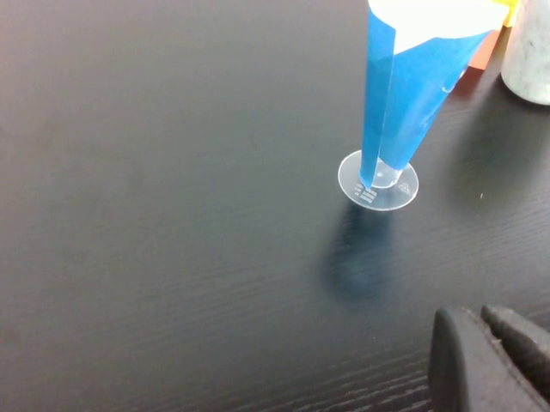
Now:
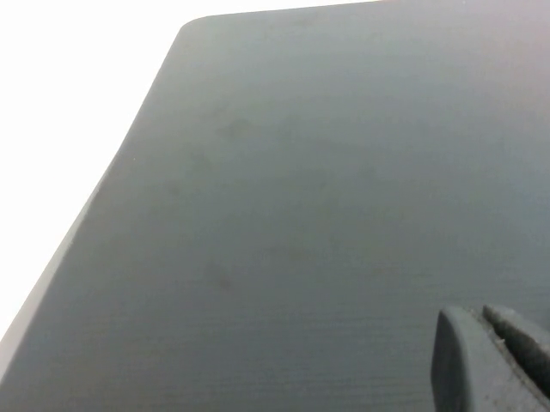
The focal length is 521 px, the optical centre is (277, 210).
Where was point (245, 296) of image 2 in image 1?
[33, 355]
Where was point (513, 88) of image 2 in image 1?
[261, 76]
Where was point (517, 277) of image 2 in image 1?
[266, 284]
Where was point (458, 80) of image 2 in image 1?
[213, 67]
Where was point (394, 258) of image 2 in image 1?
[169, 285]
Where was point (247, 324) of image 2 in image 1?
[40, 385]
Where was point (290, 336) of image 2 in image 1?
[82, 387]
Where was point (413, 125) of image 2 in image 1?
[176, 128]
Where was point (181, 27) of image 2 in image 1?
out of view
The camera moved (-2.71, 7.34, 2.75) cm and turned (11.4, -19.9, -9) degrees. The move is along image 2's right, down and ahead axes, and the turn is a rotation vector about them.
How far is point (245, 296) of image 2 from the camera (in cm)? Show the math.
Same point in image 1: (33, 355)
Lens distortion: small
With the camera's turn undone = (33, 355) rotated by (-11.4, 19.9, 9) degrees = (194, 427)
Shift in y = 427 − 296 = 131 px
Pixels from centre = 427 − 210 = 217 px
Depth = (focal length × move down − pixels from centre × move ahead) / shift = (521 × 7.34 − 217 × 2.75) / 131 = (3824.14 − 596.75) / 131 = 3227.39 / 131 = 24.6 cm
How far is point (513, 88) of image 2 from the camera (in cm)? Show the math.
Same point in image 1: (261, 76)
Lens distortion: small
With the camera's turn undone = (261, 76) rotated by (-11.4, 19.9, 9) degrees = (459, 192)
Shift in y = 192 − 88 = 104 px
Pixels from centre = 192 − 210 = -18 px
Depth = (focal length × move down − pixels from centre × move ahead) / shift = (521 × 7.34 − (-18) × 2.75) / 104 = (3824.14 − (-49.5)) / 104 = 3873.64 / 104 = 37.2 cm
